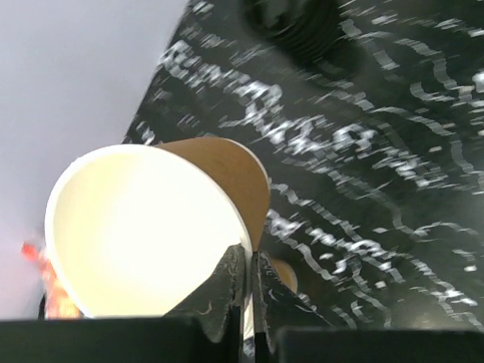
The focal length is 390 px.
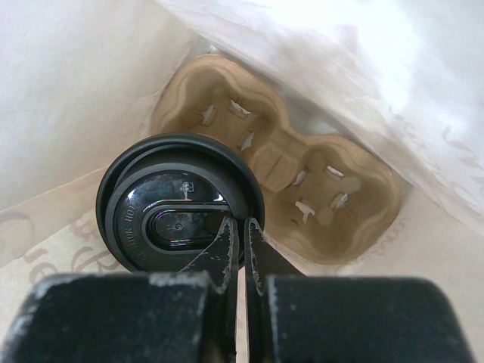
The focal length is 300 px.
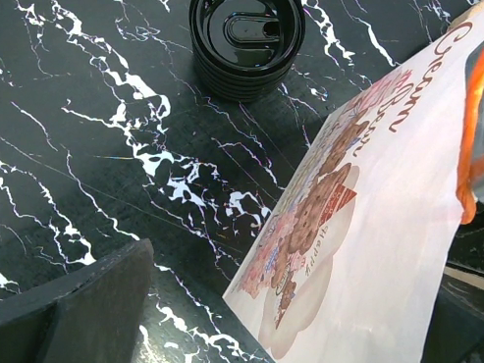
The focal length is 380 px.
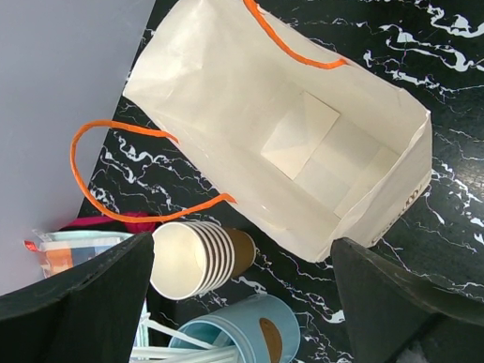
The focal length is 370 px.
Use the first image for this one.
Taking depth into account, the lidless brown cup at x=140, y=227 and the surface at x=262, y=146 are thirty-four centimetres apart.
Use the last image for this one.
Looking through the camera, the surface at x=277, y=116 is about fifty-three centimetres away.
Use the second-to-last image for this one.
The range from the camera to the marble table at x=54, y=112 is thirty-five centimetres.
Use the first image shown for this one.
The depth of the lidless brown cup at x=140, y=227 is eighteen centimetres.
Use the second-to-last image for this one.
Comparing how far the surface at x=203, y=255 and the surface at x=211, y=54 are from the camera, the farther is the surface at x=203, y=255.
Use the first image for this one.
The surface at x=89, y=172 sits fifteen centimetres from the camera.
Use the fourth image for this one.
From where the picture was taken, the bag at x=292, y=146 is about fifty-two centimetres away.
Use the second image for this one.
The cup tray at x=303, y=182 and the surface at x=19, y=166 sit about twenty-two centimetres from each other.
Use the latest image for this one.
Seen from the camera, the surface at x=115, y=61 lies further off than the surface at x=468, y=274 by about twenty-six centimetres.
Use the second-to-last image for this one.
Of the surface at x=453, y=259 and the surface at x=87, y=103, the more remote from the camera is the surface at x=87, y=103.
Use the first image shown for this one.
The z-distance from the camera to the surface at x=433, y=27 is forty-two centimetres.
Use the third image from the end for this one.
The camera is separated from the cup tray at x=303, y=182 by twenty-nine centimetres.
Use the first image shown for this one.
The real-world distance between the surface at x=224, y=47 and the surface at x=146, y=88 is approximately fifteen centimetres.
